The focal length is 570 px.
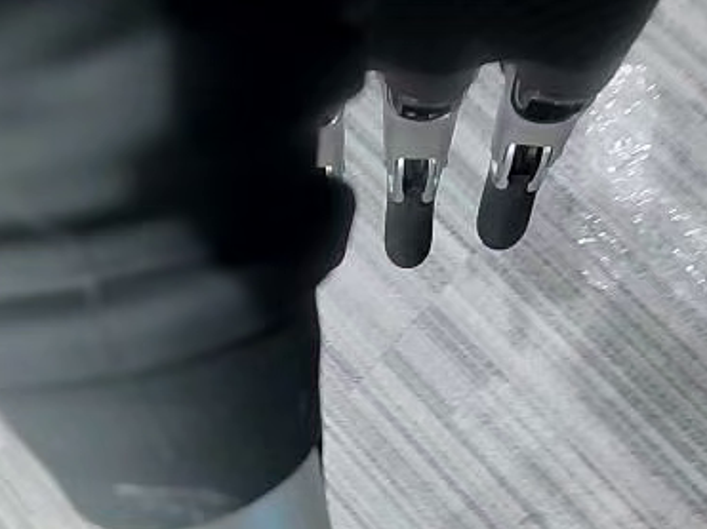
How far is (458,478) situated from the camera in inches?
24.15

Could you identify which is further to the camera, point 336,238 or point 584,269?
point 584,269

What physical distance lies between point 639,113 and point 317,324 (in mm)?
578

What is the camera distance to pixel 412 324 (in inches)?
25.42

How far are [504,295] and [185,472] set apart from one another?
577mm

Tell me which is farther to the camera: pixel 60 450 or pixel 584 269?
pixel 584 269

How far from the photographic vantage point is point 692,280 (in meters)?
0.533

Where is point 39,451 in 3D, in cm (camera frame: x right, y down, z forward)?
(-3.6, 2.2, 6.5)

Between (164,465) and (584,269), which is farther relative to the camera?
(584,269)

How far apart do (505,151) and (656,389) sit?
496 mm

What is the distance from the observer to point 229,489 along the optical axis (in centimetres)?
6.4

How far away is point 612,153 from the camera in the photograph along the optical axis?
0.565m

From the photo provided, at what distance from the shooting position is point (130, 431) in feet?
0.199

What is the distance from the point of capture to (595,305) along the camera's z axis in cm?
57.0

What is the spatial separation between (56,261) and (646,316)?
588mm

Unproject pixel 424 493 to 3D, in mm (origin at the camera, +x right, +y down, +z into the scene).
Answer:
(82, 264, 629)

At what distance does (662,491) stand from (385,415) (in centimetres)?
29.9

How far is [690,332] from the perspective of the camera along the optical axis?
1.746 ft

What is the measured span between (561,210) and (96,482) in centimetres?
58.3

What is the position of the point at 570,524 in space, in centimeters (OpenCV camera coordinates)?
(22.9, 27.2, 56.4)

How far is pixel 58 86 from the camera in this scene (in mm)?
49
